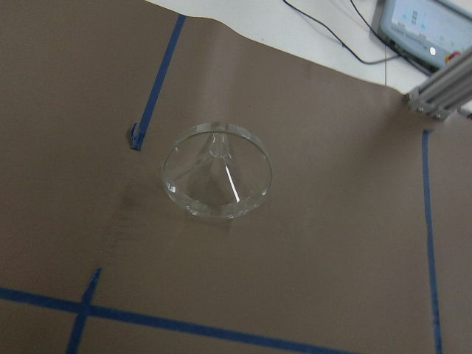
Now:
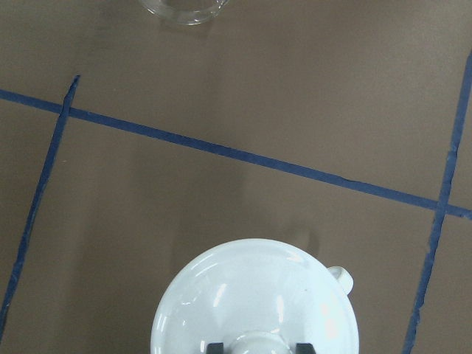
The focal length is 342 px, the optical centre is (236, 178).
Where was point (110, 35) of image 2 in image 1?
[135, 225]
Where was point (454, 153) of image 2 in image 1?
[437, 321]
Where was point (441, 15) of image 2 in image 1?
[403, 208]
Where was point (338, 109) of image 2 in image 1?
[347, 290]
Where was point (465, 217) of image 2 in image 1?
out of view
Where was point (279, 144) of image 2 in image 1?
[304, 328]
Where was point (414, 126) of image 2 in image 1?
[405, 301]
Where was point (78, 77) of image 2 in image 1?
[100, 270]
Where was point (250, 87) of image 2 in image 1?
[272, 273]
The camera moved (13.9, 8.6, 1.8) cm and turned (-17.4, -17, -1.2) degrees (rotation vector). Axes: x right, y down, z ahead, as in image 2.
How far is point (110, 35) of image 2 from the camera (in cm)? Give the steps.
In image 1: (135, 225)
Lens distortion: small
With the camera's turn undone = (135, 225) rotated by (17.4, 17, 1.2) degrees = (240, 119)
Parallax in x = 240 - 110 = 130 px
Pixels from centre = 240 - 236 = 4 px
Depth = (focal length · move right - pixels from centre · move ahead) / parallax = (342 · 13.9 - 4 · 1.8) / 130 = (4753.8 - 7.2) / 130 = 4746.6 / 130 = 36.5 cm
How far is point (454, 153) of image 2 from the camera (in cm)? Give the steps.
In image 1: (437, 321)
Lens distortion: small
With the camera's turn undone = (437, 321) rotated by (17.4, 17, 1.2) degrees = (576, 235)
Parallax in x = 576 - 454 = 122 px
Pixels from centre = 576 - 236 = 340 px
Depth = (focal length · move right - pixels from centre · move ahead) / parallax = (342 · 13.9 - 340 · 1.8) / 122 = (4753.8 - 612) / 122 = 4141.8 / 122 = 33.9 cm
